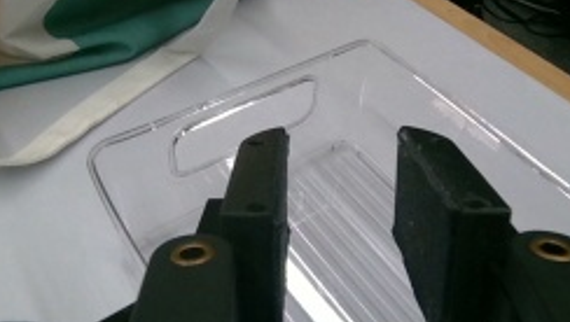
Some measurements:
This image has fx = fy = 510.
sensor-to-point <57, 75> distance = 33.8 centimeters
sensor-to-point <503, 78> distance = 38.4 centimeters
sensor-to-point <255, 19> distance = 40.9 centimeters
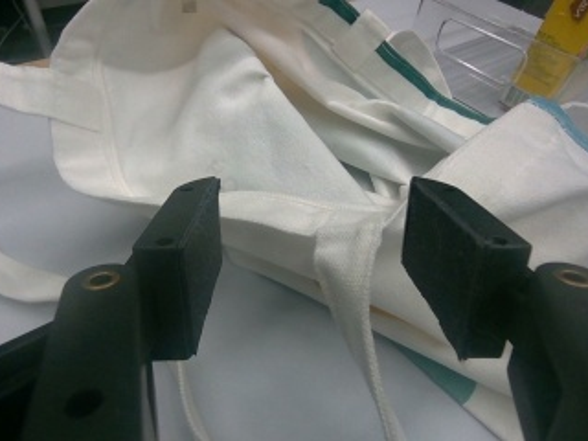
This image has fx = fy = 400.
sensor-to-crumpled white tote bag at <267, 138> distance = 19.4 centimeters
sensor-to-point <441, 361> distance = 18.3 centimeters
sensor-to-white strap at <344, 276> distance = 13.1 centimeters
